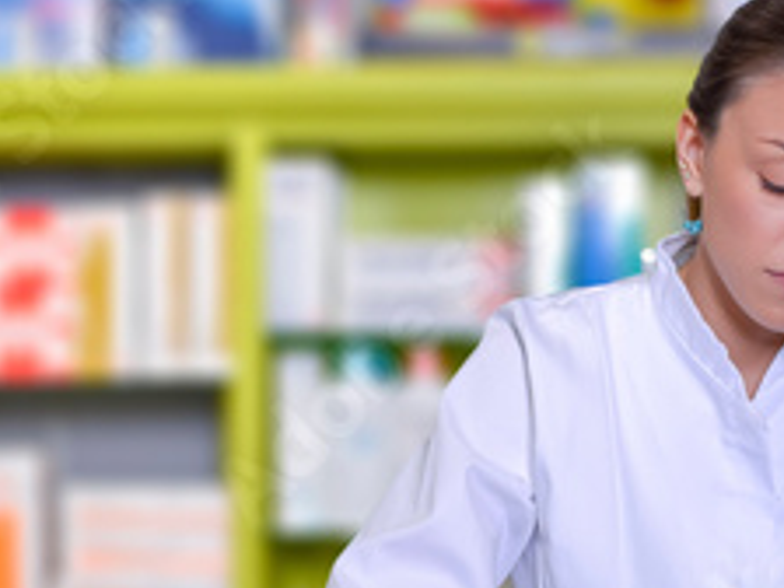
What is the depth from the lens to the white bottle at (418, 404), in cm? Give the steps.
Opposite edges: (429, 341), (400, 468)
True size parallel to the image plane ≈ 21.9 cm
Apparent size = √((429 - 400)² + (468 - 341)²) = 130 px
Focal length ≈ 1970 px
Distance from the camera = focal length × true size / apparent size = 1970 × 21.9 / 130 = 331.9 cm
